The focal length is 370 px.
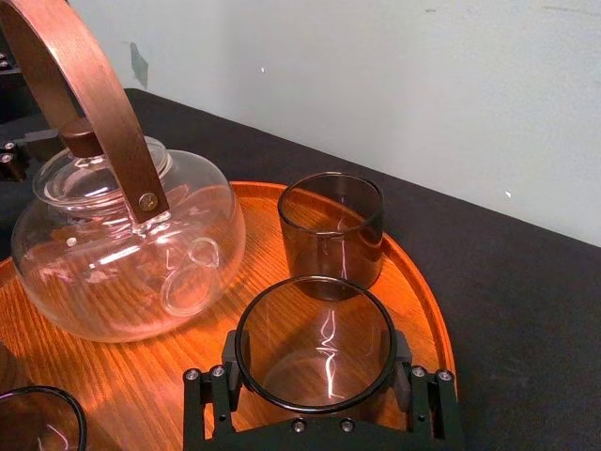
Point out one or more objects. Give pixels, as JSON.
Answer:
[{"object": "smoked glass", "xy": [315, 343]}]

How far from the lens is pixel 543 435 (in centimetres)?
17.4

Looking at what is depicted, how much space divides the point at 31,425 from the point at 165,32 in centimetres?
55.7

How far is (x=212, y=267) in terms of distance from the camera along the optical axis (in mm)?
219

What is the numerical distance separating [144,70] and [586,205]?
0.701 m

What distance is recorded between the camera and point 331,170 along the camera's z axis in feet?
1.306

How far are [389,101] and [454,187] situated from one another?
0.331ft

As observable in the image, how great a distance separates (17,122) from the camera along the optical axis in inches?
25.23

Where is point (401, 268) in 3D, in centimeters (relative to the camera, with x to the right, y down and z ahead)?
(6.8, 2.6, 25.7)

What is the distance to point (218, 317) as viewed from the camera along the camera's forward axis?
247 millimetres

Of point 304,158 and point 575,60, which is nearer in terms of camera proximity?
point 575,60

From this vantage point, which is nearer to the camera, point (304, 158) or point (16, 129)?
point (304, 158)

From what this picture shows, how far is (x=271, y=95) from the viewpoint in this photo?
0.458m

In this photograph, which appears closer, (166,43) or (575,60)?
(575,60)

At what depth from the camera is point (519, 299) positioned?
0.780ft

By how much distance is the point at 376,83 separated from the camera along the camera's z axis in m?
0.345

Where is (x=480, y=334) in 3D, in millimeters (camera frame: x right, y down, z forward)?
(106, 62, 220)

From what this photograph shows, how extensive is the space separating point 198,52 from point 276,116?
0.538ft
